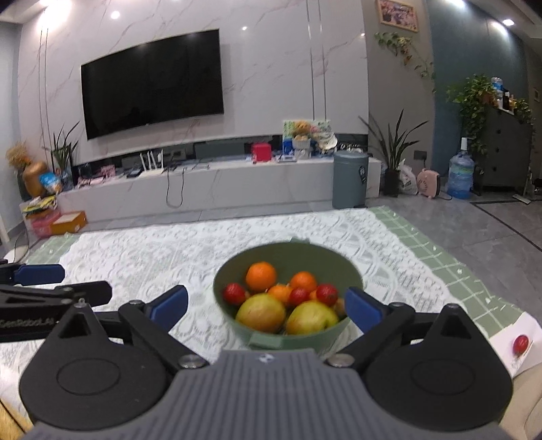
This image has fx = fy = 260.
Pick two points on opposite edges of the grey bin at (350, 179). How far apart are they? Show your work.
Physical size ≈ 24.5 cm
Edge pixels: (332, 179), (367, 181)
Size in pixels = √((367 - 332)² + (181 - 179)²) = 35 px
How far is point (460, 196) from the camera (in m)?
1.91
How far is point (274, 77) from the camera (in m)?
1.75
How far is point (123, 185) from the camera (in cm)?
175.0
